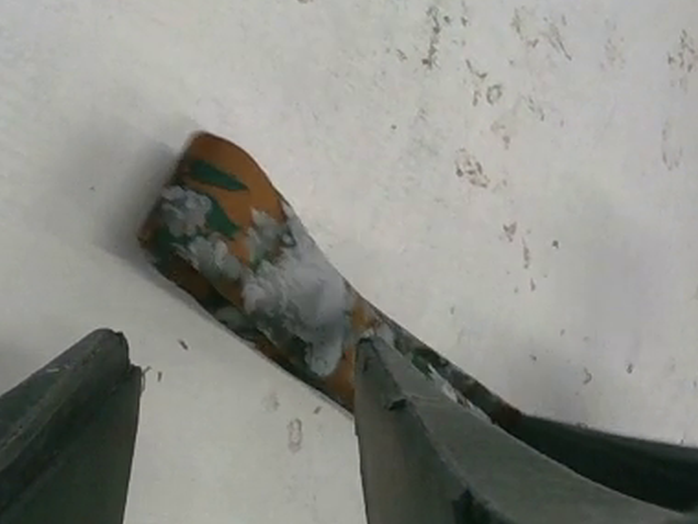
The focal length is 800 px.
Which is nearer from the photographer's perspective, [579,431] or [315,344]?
[315,344]

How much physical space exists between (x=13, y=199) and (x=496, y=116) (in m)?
0.20

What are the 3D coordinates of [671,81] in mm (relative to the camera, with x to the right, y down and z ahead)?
(158, -89, 408)

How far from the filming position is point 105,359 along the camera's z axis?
12.1cm

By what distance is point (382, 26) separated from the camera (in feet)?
0.91

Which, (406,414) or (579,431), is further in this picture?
(579,431)

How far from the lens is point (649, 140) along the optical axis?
1.311 ft

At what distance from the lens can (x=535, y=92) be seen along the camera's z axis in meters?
0.34

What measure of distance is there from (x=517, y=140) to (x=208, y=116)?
0.483 feet

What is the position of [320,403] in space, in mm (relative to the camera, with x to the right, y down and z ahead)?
(-10, 49, 275)

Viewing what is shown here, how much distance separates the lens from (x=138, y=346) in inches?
8.89

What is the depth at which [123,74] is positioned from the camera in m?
0.21

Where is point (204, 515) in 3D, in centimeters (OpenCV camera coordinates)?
(-4.6, 8.0, 24.7)

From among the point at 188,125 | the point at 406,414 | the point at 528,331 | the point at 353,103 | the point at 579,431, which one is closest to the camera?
the point at 406,414

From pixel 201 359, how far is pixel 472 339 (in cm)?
12.7

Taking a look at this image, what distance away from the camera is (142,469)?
230mm

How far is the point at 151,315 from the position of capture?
0.747 feet

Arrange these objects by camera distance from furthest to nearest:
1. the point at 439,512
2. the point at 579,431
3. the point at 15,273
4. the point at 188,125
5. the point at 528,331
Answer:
the point at 528,331 → the point at 579,431 → the point at 188,125 → the point at 15,273 → the point at 439,512

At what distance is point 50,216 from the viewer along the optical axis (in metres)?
0.20

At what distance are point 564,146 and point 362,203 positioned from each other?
12.0 cm

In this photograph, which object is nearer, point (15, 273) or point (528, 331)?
point (15, 273)

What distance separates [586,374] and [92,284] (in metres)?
0.25

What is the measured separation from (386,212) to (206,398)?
9.3 cm
